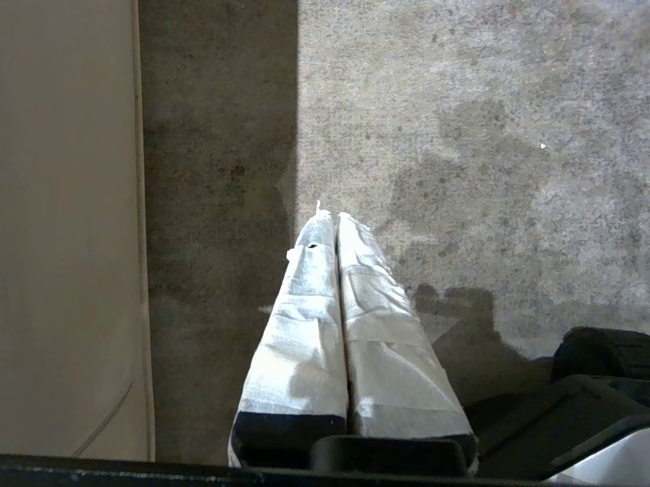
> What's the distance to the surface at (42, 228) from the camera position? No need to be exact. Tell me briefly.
Depth: 0.19 m.
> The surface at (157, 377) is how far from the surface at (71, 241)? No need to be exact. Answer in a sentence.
It comes to 0.38 m.
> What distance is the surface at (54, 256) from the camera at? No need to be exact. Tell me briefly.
Close to 0.20 m.
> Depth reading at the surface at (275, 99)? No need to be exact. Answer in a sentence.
I'd estimate 0.51 m.
